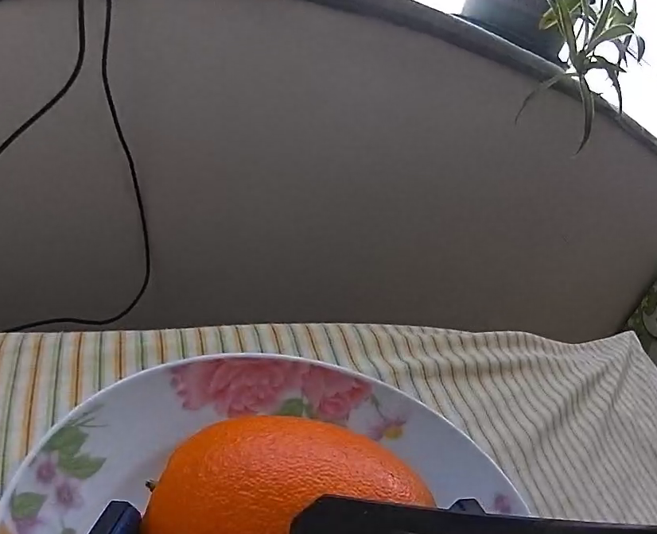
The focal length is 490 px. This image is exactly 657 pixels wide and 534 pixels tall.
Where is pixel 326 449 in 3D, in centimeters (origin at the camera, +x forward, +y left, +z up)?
(9.2, 0.0, -3.6)

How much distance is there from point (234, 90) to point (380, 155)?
0.138m

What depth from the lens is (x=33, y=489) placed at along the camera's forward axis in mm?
105

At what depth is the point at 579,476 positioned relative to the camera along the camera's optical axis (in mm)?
218

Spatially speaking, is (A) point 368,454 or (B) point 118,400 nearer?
(A) point 368,454

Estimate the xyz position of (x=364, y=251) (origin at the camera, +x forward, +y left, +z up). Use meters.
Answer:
(0.470, -0.035, 0.015)

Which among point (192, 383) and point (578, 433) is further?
point (578, 433)

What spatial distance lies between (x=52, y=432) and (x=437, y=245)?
428 mm

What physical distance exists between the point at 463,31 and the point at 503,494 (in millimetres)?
364

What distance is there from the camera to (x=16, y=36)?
0.257m

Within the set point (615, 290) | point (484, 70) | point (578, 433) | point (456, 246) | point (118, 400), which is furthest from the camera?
point (615, 290)

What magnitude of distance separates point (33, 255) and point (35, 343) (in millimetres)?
203

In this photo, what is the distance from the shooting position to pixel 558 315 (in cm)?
64.1

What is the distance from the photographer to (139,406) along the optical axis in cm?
14.4

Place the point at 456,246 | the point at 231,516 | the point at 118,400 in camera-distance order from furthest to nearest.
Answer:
1. the point at 456,246
2. the point at 118,400
3. the point at 231,516

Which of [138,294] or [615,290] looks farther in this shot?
[615,290]

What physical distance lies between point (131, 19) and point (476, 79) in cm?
28.2

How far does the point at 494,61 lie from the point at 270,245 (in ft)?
0.870

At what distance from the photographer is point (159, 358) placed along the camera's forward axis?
20.2cm

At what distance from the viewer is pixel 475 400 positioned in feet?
0.792

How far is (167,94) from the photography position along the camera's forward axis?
0.329 metres

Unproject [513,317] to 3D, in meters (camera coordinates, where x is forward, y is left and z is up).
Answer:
(0.607, -0.242, -0.057)

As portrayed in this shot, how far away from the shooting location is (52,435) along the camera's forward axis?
0.119 meters
